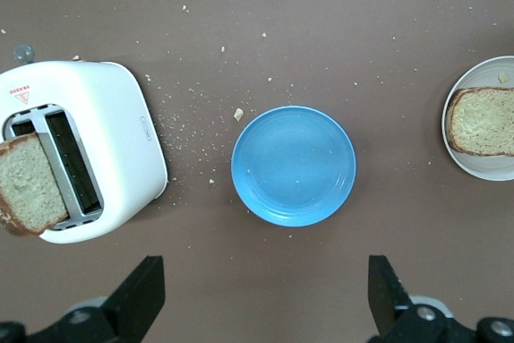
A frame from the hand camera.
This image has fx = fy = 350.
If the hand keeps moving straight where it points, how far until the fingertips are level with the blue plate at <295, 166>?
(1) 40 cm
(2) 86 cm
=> (1) 40 cm
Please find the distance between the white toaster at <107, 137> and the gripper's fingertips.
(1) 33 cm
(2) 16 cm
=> (1) 33 cm
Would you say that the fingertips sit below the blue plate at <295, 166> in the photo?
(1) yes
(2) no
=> (1) yes
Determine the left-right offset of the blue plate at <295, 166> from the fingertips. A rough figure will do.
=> 2 cm right
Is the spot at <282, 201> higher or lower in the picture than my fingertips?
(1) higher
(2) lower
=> (1) higher
